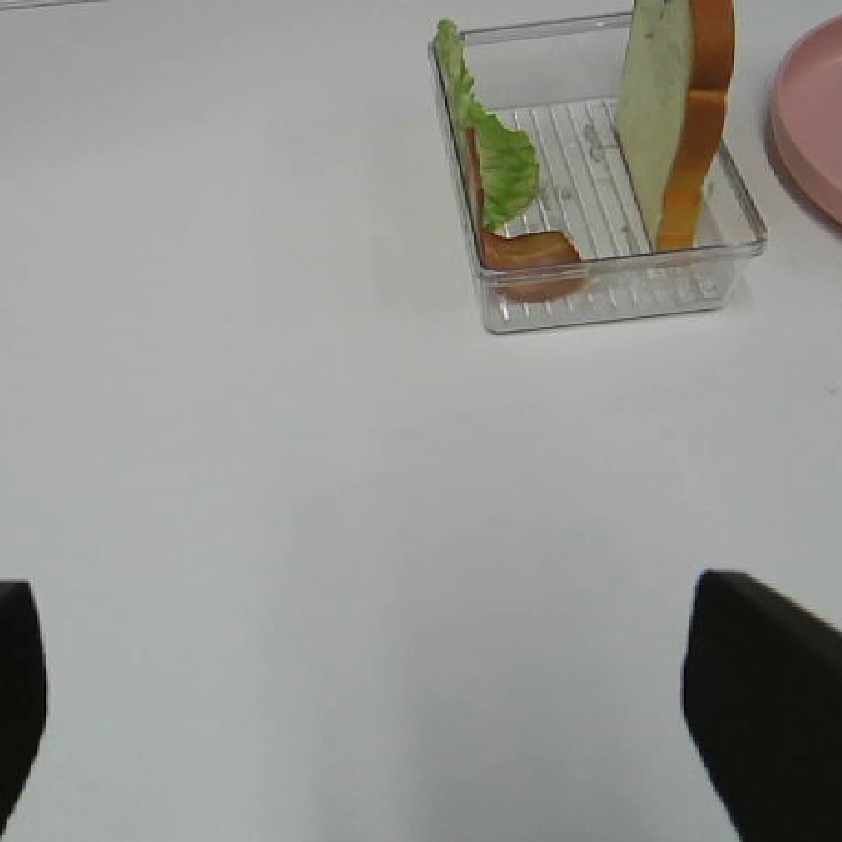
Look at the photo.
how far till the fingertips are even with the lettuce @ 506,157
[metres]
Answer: 0.431 m.
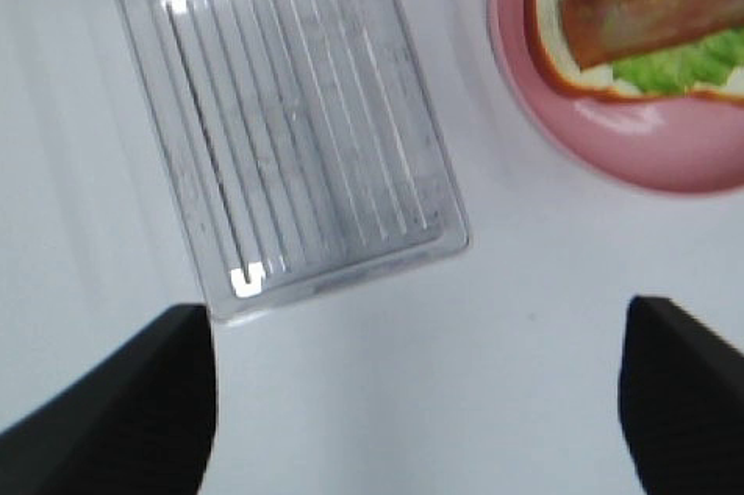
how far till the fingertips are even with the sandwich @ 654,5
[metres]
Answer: 0.312 m.
